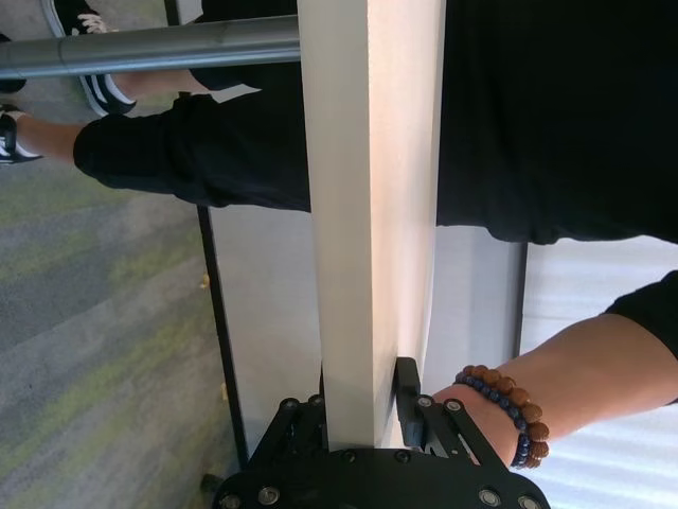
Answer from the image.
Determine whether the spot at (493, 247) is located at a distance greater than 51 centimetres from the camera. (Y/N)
Y
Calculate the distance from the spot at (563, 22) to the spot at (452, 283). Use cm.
92.0 centimetres
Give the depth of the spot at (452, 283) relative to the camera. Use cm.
122.8 centimetres
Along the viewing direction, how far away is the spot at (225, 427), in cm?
155.2 centimetres
